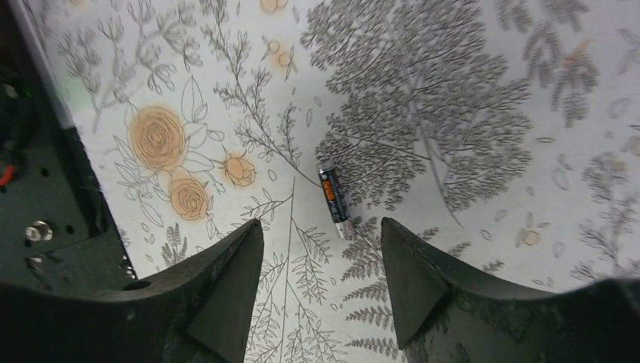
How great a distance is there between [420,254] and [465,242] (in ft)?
0.29

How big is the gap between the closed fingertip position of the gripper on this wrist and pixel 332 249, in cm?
4.4

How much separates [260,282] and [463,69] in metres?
0.16

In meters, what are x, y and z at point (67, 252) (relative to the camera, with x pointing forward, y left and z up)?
(0.228, 0.180, -0.047)

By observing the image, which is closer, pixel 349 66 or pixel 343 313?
pixel 349 66

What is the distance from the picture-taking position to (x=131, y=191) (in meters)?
0.21

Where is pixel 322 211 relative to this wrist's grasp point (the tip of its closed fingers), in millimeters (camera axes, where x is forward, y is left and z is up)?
(36, -1, 4)

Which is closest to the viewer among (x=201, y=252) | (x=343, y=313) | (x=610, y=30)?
(x=201, y=252)

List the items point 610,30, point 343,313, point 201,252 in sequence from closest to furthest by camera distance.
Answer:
point 201,252
point 610,30
point 343,313

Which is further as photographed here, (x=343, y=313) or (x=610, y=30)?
(x=343, y=313)

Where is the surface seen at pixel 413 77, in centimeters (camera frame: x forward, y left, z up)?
(16.2, -4.5, 5.4)

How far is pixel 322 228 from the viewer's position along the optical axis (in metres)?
0.19

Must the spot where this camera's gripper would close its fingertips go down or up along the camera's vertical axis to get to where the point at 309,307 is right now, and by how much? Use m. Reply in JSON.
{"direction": "down", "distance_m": 0.056}

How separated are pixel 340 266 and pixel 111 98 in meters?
0.17

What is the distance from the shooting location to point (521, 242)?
0.17 m

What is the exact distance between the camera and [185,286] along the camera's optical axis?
0.241 feet

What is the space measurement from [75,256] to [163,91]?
0.14 m

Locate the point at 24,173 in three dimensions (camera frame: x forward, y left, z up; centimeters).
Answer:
(21.6, 19.9, 0.8)

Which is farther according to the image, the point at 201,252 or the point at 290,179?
the point at 290,179

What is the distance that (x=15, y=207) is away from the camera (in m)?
0.22

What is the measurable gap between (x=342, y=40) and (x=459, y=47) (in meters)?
0.06

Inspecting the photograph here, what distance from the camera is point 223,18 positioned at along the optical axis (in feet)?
0.58

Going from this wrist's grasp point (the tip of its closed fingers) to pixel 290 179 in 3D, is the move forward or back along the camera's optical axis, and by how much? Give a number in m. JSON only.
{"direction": "forward", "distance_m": 0.037}

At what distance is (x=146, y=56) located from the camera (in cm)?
19.0

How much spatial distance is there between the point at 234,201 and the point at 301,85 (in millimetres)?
78

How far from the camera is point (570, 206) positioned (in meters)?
0.16

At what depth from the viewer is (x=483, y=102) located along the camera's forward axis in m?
0.16
